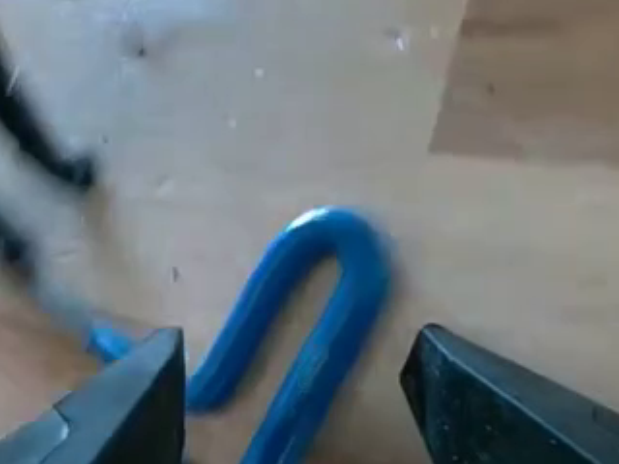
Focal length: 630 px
[request] How far does the spot at pixel [124, 101] lie from the point of view of this shot? A rough figure will do. Spell it out.
[reply] eighteen centimetres
[request] Give the depth of the spot at pixel [165, 149] relative to the camera. A rough figure will do. Spell it out.
[reply] seventeen centimetres
[request] How far does the spot at pixel [248, 215] lie from the point of view of this shot? A rough figure will do. Spell it out.
[reply] fifteen centimetres
[request] Need the camera-distance difference: the spot at pixel [35, 399] minus the spot at pixel [538, 2]. A rough figure will do. Spell it out.
[reply] three centimetres
[request] Give me the depth of the spot at pixel [76, 80]. A rough figure will do. Spell it out.
[reply] twenty centimetres
[request] In the actual world, the spot at pixel [76, 80] is how far from the spot at pixel [124, 101]? A rough figure will do. Spell it out.
[reply] three centimetres
